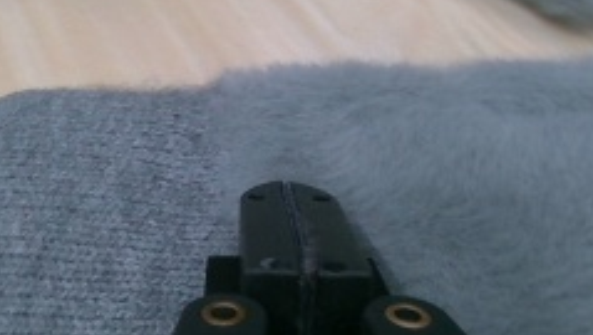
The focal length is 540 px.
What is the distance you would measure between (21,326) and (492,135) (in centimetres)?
11.4

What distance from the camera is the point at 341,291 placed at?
77mm

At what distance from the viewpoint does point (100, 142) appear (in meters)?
0.135

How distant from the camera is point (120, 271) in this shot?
4.42 inches

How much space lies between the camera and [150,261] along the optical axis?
0.115m

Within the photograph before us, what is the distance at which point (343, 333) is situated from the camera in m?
0.077

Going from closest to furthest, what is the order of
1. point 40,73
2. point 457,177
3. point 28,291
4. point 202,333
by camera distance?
point 202,333 → point 28,291 → point 457,177 → point 40,73

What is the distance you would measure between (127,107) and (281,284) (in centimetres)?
9.0

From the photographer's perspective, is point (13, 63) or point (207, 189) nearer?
point (207, 189)

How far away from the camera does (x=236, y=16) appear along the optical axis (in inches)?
6.70

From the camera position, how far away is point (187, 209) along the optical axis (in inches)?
4.97

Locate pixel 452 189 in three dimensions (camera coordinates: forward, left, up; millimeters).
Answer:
(125, -34, -5)

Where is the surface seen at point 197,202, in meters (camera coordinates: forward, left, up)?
(0.128, 0.024, -0.008)

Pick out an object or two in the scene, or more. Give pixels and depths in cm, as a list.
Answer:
- knit cuff [75,249]: 11.4 cm

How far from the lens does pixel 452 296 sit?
11.2 centimetres

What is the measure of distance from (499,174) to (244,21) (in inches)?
3.49

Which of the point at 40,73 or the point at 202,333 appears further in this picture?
the point at 40,73

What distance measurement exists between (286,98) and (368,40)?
0.035 meters
